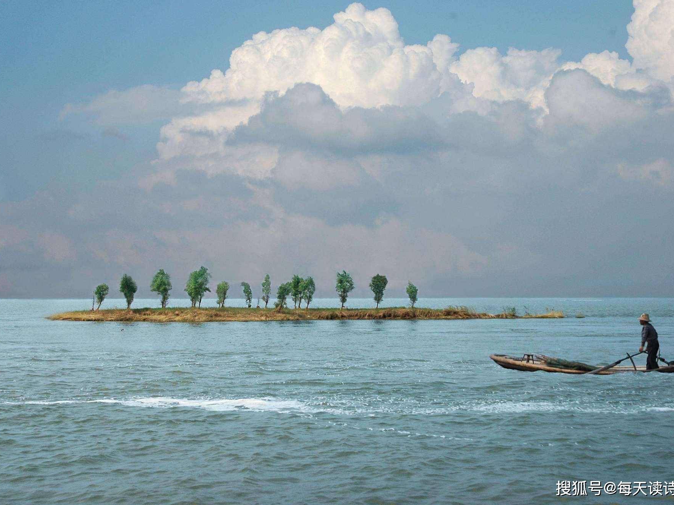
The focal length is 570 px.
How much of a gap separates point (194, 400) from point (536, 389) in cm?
2124

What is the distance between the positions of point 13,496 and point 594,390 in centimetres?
3215

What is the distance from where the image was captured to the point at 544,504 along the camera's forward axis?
17.0m

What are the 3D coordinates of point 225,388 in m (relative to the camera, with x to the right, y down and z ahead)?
(-7.45, 9.08, 38.00)

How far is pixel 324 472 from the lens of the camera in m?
19.9

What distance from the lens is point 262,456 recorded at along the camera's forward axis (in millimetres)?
21788

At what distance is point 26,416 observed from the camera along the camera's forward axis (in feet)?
95.5

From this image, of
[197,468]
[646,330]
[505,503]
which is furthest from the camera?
[646,330]

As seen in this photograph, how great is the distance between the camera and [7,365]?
5089cm

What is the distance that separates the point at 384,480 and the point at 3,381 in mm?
33886

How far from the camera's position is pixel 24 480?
19338mm

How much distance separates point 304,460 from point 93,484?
7.29 meters

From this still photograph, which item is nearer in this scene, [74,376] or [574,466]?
[574,466]

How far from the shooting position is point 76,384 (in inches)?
1558

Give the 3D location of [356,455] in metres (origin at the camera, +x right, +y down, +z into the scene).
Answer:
(0.74, 7.80, 21.86)

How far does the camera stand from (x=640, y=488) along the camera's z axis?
18.2m

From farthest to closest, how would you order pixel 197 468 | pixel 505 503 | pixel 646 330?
pixel 646 330 → pixel 197 468 → pixel 505 503

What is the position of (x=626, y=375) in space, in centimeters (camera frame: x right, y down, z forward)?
(2126, 907, 4207)

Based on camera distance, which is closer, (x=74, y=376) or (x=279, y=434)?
(x=279, y=434)

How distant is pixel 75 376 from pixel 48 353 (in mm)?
21187

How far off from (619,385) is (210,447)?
1108 inches

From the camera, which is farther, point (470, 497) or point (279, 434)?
point (279, 434)

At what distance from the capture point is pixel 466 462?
823 inches
